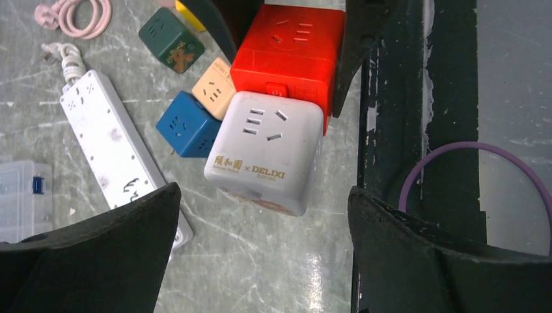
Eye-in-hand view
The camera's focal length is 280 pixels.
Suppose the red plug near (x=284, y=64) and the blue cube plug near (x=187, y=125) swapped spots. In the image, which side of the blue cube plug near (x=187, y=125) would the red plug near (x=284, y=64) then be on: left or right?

left

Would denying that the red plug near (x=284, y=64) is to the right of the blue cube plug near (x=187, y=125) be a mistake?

yes

